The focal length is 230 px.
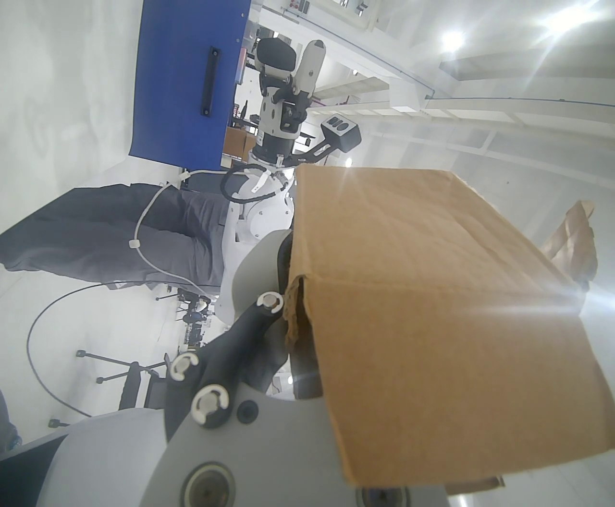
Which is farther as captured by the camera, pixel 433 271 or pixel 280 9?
pixel 280 9

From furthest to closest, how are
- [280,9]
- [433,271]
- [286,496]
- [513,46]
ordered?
[280,9]
[513,46]
[433,271]
[286,496]

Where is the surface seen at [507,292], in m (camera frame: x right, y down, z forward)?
(0.061, 0.011, 0.064)

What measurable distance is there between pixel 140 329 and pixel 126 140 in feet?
10.706

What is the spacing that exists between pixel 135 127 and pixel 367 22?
232.02 inches

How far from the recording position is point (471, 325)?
0.059 metres

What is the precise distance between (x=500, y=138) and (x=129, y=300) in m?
6.478

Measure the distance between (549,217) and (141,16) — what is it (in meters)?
5.604

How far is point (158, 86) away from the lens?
45.4 centimetres

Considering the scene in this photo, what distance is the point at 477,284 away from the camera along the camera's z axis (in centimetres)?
6.5

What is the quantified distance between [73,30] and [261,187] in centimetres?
27.9

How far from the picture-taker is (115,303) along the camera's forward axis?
221.7 cm

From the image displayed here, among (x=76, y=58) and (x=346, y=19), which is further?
(x=346, y=19)

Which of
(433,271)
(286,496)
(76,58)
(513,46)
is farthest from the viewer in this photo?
(513,46)

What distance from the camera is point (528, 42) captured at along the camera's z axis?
2.988 meters

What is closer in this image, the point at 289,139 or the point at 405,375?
the point at 405,375

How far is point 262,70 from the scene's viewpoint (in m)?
0.316

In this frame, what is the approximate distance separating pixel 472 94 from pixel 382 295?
6.081 meters

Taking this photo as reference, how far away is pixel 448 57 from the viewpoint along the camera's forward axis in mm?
4076

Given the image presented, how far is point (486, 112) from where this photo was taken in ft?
12.551

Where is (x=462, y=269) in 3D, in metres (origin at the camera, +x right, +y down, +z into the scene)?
(0.050, 0.005, 0.069)

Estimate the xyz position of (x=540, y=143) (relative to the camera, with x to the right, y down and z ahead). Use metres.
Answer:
(4.045, -1.825, 3.498)

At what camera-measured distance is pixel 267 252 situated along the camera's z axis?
0.108 meters
